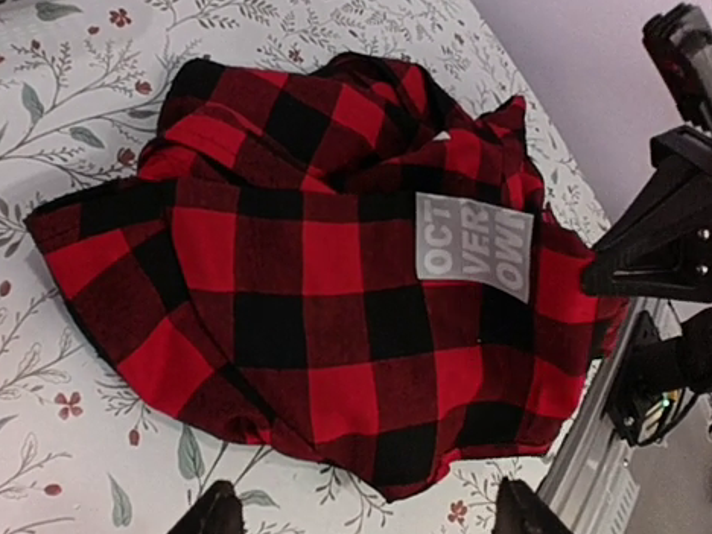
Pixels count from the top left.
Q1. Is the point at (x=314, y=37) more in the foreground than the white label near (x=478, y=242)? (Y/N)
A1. N

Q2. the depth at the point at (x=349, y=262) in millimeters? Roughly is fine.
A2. 277

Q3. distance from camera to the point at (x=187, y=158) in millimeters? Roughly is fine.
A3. 233

